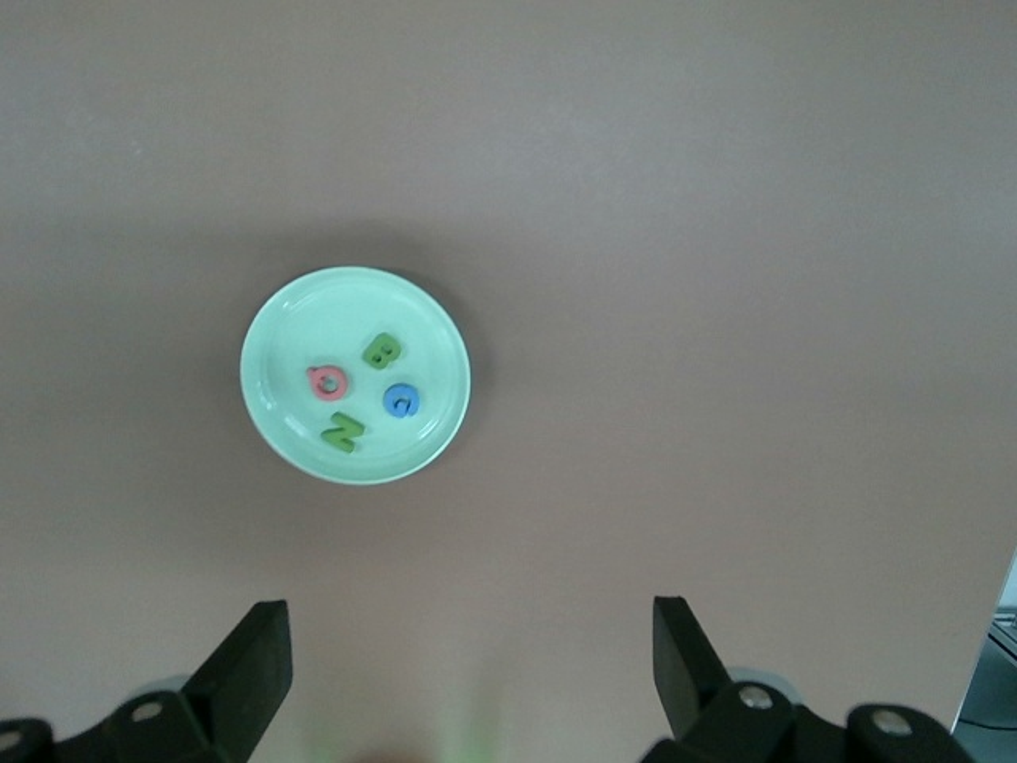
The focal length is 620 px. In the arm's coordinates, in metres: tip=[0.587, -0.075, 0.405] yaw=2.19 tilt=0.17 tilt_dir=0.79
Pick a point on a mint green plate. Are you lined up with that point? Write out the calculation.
Mint green plate: pixel (329, 313)
Spot straight below the gripper: (481, 323)
Error right in the picture ≈ -0.133 m
Error up in the picture ≈ 0.013 m
Picture right, in the arm's axes = (cos(yaw), sin(yaw)) = (cos(2.19), sin(2.19)) = (-0.580, 0.814)
Picture up, in the arm's axes = (-sin(yaw), cos(yaw)) = (-0.814, -0.580)
Move = error right × picture right + error up × picture up = -0.133 × (-0.580, 0.814) + 0.013 × (-0.814, -0.580) = (0.067, -0.116) m
Goal = tip + move = (0.587, -0.075) + (0.067, -0.116) = (0.654, -0.191) m
Distance to move = √(0.067² + (-0.116)²) = 0.134 m
Lined up (within 0.02 m)? 0.134 ≥ 0.02, so no
